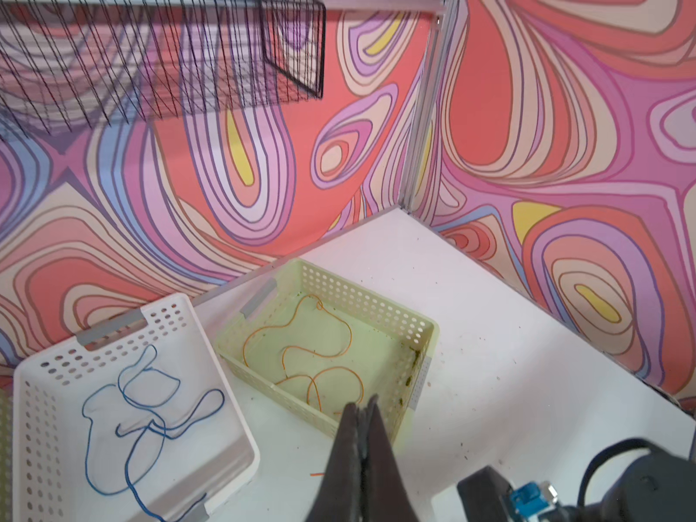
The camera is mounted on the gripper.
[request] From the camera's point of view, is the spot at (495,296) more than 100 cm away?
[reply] No.
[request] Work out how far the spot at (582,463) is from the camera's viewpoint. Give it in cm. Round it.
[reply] 42 cm.
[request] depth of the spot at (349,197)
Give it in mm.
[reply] 752 mm.
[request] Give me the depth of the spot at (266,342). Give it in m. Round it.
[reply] 0.53 m.
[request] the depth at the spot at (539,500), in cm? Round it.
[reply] 16 cm.
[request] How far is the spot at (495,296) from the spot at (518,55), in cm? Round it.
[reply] 45 cm.
